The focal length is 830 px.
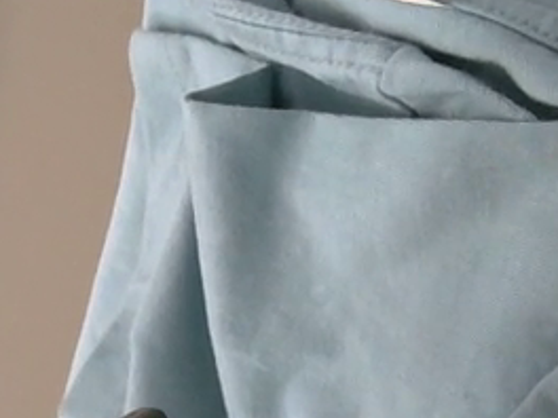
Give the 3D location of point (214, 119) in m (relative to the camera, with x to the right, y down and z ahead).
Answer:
(-0.014, -0.020, 0.195)

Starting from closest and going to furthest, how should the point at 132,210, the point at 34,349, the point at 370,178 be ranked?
1. the point at 370,178
2. the point at 132,210
3. the point at 34,349

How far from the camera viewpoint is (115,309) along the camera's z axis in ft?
0.812

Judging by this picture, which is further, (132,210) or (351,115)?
(132,210)

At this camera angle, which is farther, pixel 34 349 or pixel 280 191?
pixel 34 349

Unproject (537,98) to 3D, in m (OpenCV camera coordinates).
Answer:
(0.047, -0.021, 0.150)

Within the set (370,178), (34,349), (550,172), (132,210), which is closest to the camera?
(550,172)

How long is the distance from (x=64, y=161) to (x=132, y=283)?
109mm

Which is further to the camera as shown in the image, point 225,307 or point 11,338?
point 11,338

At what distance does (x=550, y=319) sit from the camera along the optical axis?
0.456 ft

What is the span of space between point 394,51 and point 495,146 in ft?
0.108

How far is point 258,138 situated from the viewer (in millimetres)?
192

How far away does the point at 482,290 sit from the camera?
15.0 cm

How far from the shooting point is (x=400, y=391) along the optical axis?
0.162m

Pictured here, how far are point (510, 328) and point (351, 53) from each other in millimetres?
69

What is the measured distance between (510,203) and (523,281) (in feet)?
0.049

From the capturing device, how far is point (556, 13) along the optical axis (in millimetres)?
149

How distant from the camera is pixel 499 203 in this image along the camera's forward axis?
0.150 metres

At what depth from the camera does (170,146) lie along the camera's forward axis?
0.229 meters

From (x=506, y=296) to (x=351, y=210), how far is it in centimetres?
4.2

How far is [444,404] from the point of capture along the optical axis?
0.503 feet

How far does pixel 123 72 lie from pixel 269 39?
118mm

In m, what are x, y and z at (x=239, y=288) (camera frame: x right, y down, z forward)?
(-0.008, 0.018, 0.189)
